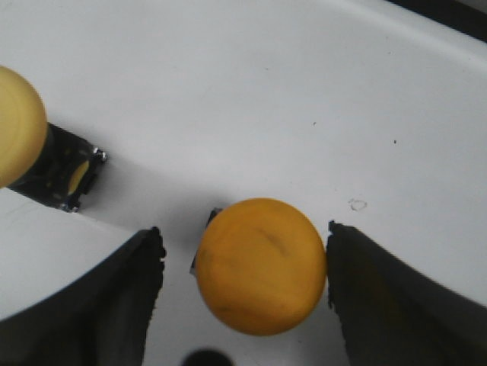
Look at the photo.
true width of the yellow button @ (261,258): 3.8 centimeters
